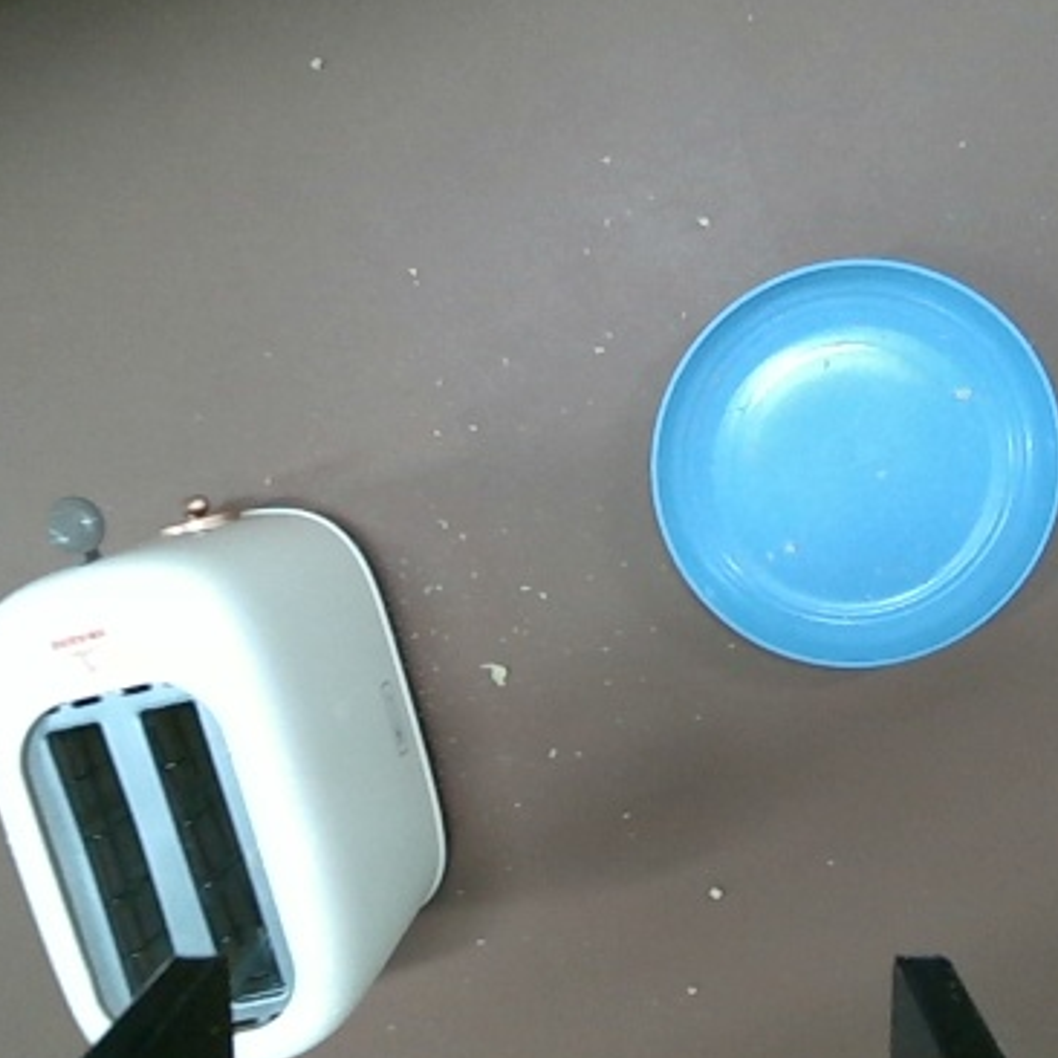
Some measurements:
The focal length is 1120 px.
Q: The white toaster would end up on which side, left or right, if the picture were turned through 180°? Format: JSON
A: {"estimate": "right"}
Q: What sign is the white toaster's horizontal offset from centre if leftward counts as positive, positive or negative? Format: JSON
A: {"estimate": "positive"}
